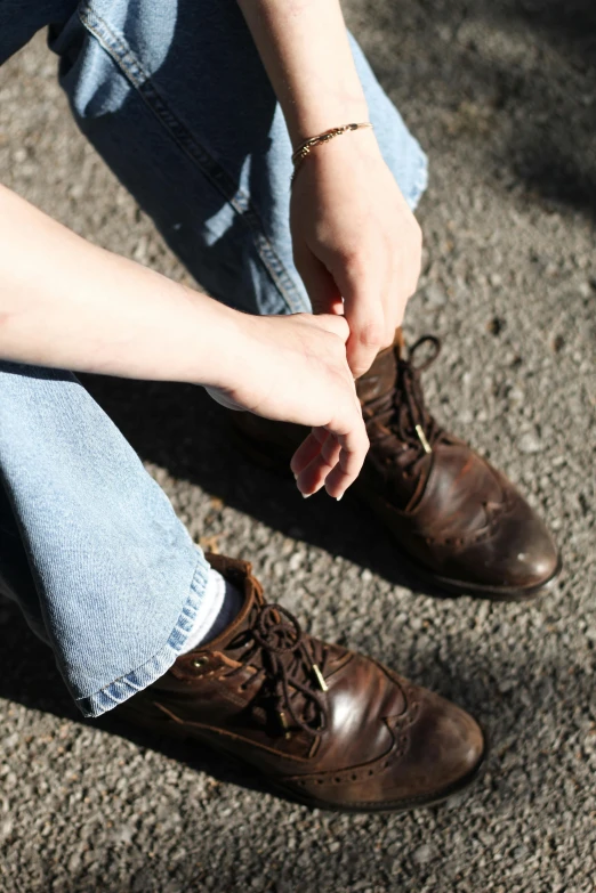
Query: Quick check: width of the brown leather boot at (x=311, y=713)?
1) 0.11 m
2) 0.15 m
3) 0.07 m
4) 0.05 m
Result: 1)
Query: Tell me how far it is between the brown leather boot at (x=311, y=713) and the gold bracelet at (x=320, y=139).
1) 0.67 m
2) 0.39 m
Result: 2)
